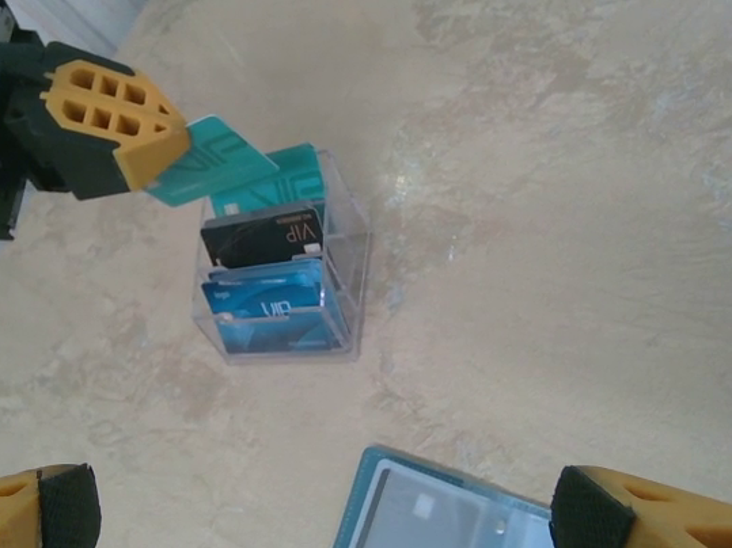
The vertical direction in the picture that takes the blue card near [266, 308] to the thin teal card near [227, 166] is up.
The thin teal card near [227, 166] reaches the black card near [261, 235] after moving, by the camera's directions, 13 mm right, 32 mm down and 50 mm forward.
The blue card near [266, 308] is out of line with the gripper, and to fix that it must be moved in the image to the right.
